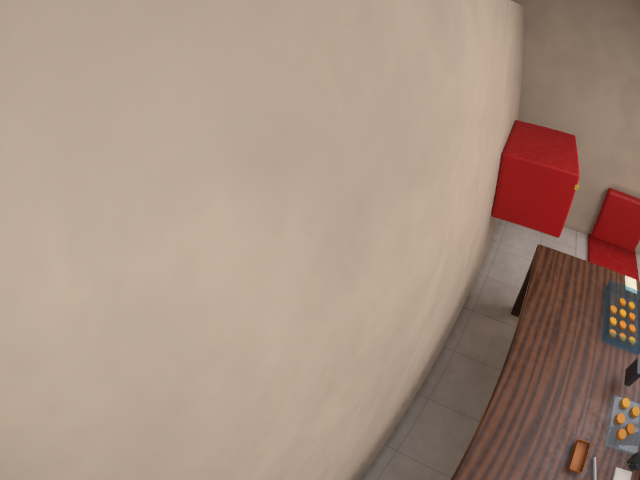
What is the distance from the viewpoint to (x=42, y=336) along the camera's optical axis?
0.574 feet

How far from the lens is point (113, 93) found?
0.582 feet

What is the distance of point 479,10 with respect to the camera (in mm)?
805

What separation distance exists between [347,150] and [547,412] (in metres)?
1.60

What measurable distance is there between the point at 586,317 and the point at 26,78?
2316 millimetres

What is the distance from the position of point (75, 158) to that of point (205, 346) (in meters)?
0.23

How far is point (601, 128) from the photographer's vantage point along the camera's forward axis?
7.242 ft

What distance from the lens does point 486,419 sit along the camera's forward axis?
1209 millimetres

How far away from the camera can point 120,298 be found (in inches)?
9.05

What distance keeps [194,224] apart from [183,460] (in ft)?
1.08

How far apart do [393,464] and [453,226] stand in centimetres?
160.3

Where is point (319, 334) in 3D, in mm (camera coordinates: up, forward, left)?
(-160, 532, 1)

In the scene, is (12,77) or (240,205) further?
(240,205)

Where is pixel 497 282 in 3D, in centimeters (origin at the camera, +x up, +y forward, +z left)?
(-39.9, 270.2, -166.6)

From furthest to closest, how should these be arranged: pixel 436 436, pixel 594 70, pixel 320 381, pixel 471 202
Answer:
pixel 594 70
pixel 436 436
pixel 471 202
pixel 320 381

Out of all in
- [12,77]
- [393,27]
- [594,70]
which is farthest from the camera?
[594,70]

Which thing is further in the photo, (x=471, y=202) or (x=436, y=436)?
(x=436, y=436)

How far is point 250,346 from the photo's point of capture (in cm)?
39.0

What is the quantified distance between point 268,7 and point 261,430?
59.5 centimetres

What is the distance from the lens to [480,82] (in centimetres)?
98.7

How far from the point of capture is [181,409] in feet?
1.04

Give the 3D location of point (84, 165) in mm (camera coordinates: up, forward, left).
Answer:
(52, 178, 163)

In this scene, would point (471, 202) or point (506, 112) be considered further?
point (506, 112)
